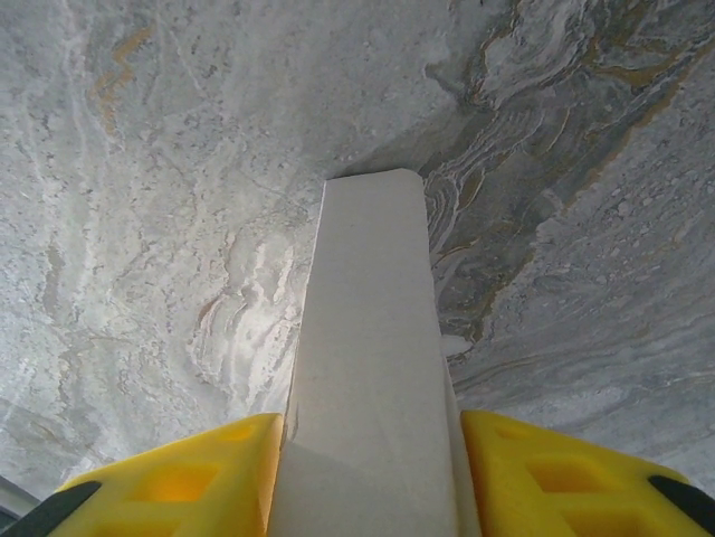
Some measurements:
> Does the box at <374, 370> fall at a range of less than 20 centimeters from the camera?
Yes.
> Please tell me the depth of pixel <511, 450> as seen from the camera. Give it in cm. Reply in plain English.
That's 7.0 centimeters.
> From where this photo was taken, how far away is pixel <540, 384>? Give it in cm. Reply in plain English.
I'd say 24.5 centimeters.
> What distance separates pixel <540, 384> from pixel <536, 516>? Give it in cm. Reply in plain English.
Approximately 20.9 centimeters.
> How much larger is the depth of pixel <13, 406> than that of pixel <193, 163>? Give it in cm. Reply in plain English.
I'd say 11.1 centimeters.
